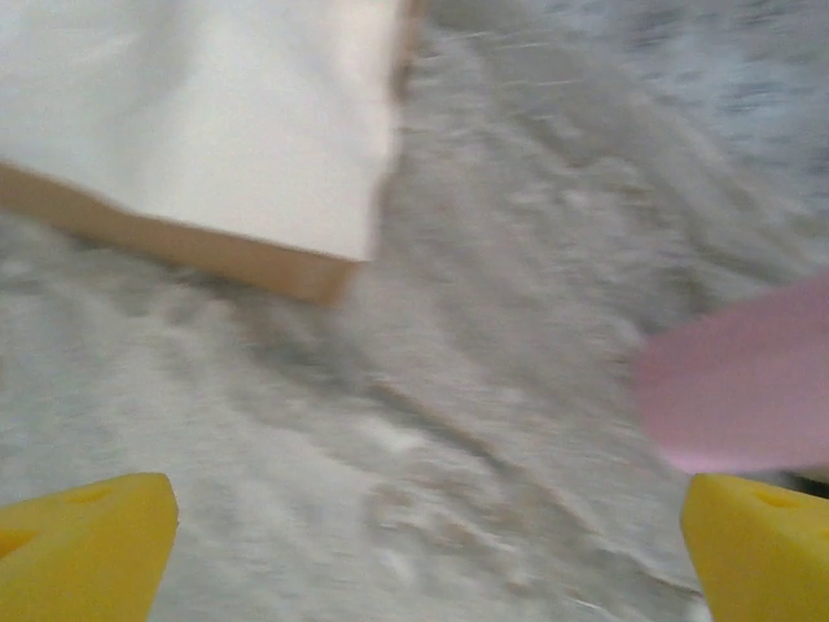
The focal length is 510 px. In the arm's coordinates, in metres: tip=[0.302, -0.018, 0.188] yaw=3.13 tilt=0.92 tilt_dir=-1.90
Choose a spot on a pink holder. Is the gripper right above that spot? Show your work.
Pink holder: at (745, 389)
Going straight down, the gripper lands at: (287, 520)
Gap right in the image ≈ 0.224 m
Gap up in the image ≈ 0.067 m
Image right, in the arm's axes = (cos(yaw), sin(yaw)) = (cos(3.13), sin(3.13)) = (-1.000, 0.012)
Image up, in the arm's axes = (-sin(yaw), cos(yaw)) = (-0.012, -1.000)
Move = gap right × image right + gap up × image up = 0.224 × (-1.000, 0.012) + 0.067 × (-0.012, -1.000) = (-0.225, -0.064) m
Goal = tip + move = (0.302, -0.018) + (-0.225, -0.064) = (0.077, -0.082) m
Distance to move = √((-0.225)² + (-0.064)²) = 0.234 m
Lined up (within 0.02 m)? 0.234 ≥ 0.02, so no
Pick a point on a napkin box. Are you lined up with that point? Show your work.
Napkin box: at (194, 123)
Going straight down, the gripper lands at: (287, 520)
Gap right in the image ≈ -0.067 m
Gap up in the image ≈ 0.152 m
Image right, in the arm's axes = (cos(yaw), sin(yaw)) = (cos(3.13), sin(3.13)) = (-1.000, 0.012)
Image up, in the arm's axes = (-sin(yaw), cos(yaw)) = (-0.012, -1.000)
Move = gap right × image right + gap up × image up = -0.067 × (-1.000, 0.012) + 0.152 × (-0.012, -1.000) = (0.065, -0.153) m
Goal = tip + move = (0.302, -0.018) + (0.065, -0.153) = (0.367, -0.171) m
Distance to move = √(0.065² + (-0.153)²) = 0.166 m
Lined up (within 0.02 m)? 0.166 ≥ 0.02, so no
